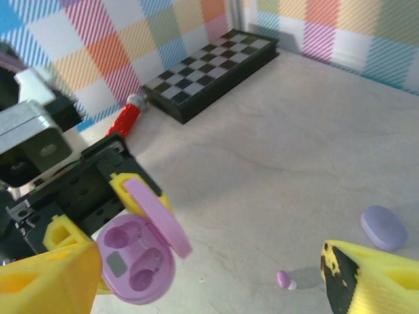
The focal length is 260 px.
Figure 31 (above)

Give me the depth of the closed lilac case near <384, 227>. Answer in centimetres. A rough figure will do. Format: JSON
{"result_cm": 33}
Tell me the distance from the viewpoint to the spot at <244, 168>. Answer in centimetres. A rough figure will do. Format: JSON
{"result_cm": 48}
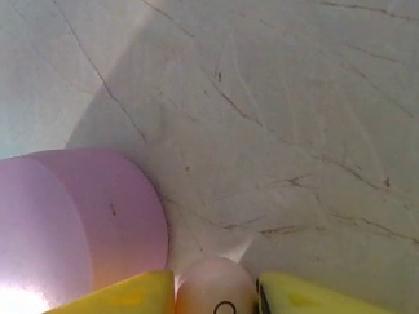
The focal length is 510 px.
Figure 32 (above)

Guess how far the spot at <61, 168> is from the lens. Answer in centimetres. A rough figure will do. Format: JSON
{"result_cm": 10}
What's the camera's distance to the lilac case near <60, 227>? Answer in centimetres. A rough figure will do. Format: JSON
{"result_cm": 10}
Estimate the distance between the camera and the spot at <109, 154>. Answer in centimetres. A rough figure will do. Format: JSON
{"result_cm": 11}
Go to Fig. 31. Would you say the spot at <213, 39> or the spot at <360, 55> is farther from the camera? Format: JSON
{"result": "spot at <213, 39>"}
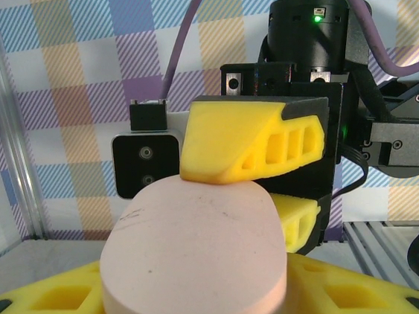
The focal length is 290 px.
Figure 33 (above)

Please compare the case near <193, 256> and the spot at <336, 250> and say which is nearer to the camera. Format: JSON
{"result": "case near <193, 256>"}
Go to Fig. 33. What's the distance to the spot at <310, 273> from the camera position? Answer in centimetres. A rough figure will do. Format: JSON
{"result_cm": 7}
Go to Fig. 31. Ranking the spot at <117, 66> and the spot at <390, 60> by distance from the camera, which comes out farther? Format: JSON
{"result": "spot at <117, 66>"}
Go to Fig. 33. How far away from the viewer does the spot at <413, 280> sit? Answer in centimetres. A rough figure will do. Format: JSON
{"result_cm": 43}
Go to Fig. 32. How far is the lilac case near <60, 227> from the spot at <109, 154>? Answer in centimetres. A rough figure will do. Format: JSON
{"result_cm": 2}
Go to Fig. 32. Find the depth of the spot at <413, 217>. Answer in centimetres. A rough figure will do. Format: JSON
{"result_cm": 8}
